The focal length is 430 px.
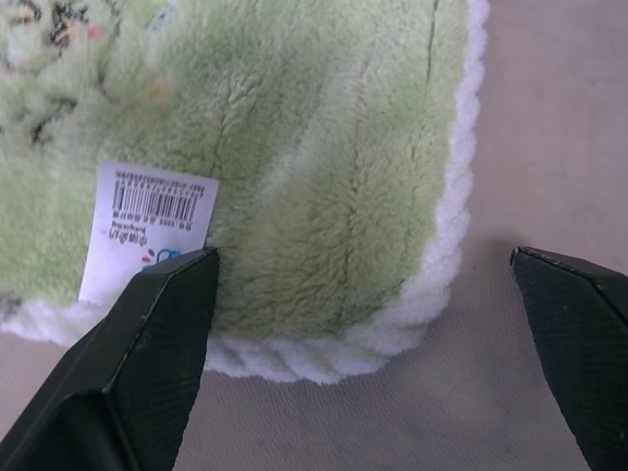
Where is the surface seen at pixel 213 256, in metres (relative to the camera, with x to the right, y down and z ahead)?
(-0.022, 0.004, 0.095)

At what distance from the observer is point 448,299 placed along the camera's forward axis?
10.2cm

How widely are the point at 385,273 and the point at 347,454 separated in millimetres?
44

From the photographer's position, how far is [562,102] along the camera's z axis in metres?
0.12

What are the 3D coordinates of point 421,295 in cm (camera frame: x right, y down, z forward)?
(2.4, 1.3, 9.3)

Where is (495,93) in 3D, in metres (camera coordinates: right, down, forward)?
(0.050, -0.039, 0.114)

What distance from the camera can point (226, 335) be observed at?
0.09 metres

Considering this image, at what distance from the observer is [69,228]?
98 millimetres

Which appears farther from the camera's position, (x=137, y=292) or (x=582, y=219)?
(x=582, y=219)

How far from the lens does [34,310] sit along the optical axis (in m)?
0.09

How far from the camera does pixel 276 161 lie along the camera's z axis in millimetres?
101

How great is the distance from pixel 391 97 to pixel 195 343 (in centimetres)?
7.0

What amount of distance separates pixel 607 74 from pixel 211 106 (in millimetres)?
110

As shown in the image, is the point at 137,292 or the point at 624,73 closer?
the point at 137,292

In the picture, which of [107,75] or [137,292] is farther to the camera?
[107,75]

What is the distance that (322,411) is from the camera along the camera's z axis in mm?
100

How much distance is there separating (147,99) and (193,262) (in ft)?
0.15

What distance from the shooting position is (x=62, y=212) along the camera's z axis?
9.8cm

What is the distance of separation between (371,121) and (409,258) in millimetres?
33

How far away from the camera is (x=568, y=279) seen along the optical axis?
0.08m

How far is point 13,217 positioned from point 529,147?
0.419ft
